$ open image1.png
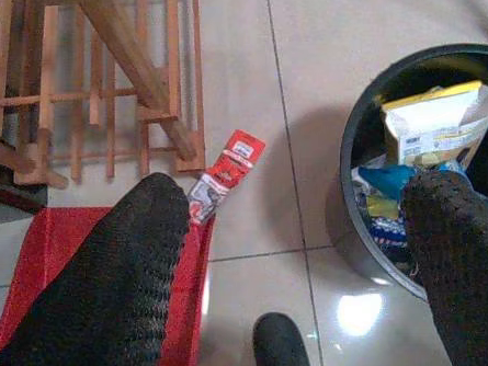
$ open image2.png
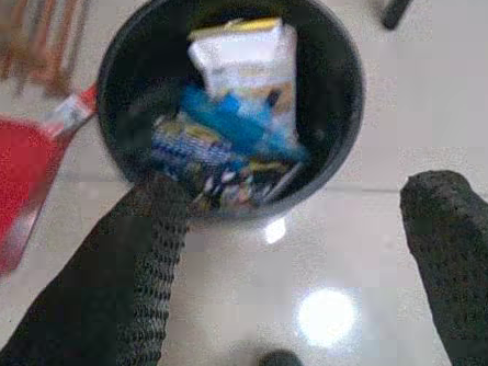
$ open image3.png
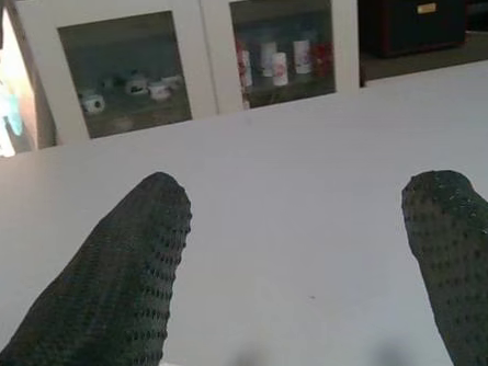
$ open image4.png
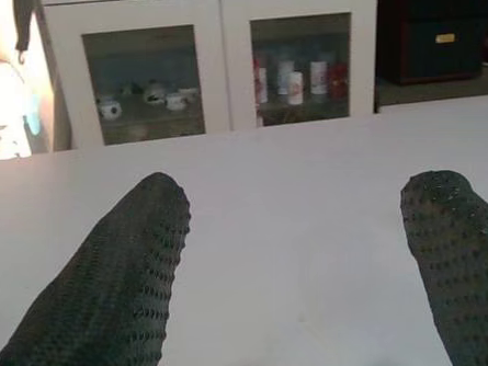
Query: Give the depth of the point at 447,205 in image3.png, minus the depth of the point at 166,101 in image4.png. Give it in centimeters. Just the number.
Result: -91.3
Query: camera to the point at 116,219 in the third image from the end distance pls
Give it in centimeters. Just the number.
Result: 7.9
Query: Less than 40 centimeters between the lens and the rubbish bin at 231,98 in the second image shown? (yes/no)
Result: No.
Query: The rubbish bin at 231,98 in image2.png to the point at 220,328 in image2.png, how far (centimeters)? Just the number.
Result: 32.7
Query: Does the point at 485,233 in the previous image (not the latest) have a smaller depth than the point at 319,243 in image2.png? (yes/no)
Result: Yes.
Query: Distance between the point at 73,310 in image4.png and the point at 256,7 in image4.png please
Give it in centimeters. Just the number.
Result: 92.5
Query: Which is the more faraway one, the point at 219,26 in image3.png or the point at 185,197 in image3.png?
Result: point at 219,26 in image3.png
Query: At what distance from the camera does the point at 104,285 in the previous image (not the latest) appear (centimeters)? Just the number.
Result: 6.6
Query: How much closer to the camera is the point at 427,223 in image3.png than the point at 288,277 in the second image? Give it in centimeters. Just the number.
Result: 55.6
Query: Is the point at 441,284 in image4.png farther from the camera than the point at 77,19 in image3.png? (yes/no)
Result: No.
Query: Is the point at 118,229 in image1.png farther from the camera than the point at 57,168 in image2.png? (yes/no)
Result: No.
